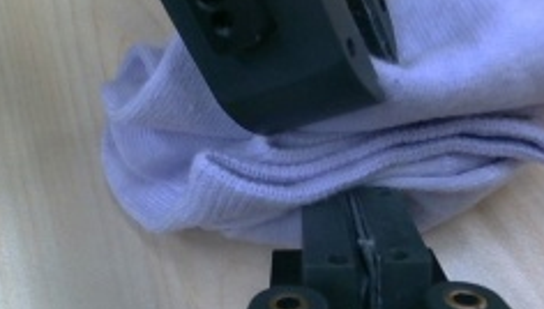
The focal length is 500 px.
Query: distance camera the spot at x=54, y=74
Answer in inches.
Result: 5.9 in
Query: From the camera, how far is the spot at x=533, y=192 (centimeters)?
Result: 11.1 cm
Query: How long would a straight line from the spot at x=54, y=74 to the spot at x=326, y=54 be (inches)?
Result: 4.3 in
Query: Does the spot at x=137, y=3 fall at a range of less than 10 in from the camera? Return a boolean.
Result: true
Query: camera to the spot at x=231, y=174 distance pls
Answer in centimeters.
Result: 8.2 cm
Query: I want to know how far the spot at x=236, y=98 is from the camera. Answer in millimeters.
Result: 76 mm
